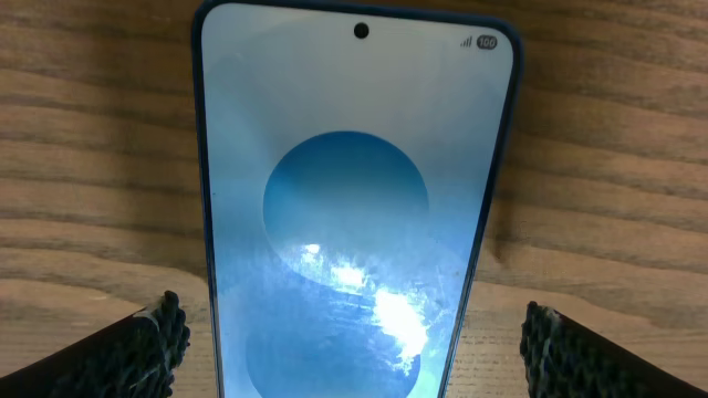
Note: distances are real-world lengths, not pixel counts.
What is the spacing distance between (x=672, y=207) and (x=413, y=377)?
95 mm

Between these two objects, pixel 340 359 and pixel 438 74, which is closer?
pixel 438 74

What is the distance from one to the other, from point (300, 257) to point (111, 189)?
0.183 ft

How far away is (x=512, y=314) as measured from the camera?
119mm

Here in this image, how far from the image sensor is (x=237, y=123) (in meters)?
0.085

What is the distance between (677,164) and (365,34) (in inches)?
3.81

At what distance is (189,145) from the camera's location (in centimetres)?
9.5

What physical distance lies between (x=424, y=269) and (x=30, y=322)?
125mm

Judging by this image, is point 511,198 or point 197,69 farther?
point 511,198

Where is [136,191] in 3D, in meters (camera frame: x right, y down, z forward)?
(-0.061, -0.002, 0.099)

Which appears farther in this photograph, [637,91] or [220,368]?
[220,368]

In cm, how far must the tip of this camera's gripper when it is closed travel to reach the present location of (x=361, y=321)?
1.3

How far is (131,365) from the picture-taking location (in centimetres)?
7.8

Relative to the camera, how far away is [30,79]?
88 millimetres

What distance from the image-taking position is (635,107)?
9.6 cm

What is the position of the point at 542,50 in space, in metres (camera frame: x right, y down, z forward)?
(0.047, -0.038, 0.090)

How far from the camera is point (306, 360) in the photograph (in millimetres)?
113

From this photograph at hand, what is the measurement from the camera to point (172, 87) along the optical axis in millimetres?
90

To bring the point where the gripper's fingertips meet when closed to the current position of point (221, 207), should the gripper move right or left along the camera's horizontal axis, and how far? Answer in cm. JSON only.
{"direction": "left", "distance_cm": 3.4}

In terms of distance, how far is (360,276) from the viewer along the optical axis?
0.102 metres

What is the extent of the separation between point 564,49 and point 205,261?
11.5 centimetres

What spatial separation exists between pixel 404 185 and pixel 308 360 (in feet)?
0.211

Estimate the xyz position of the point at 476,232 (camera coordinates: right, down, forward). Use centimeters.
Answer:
(3.2, 0.9, 9.8)

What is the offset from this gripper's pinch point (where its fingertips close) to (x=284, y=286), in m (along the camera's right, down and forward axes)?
(-0.020, -0.009, 0.007)

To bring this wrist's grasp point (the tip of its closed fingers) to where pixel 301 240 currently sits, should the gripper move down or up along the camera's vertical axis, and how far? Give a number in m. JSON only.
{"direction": "up", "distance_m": 0.023}
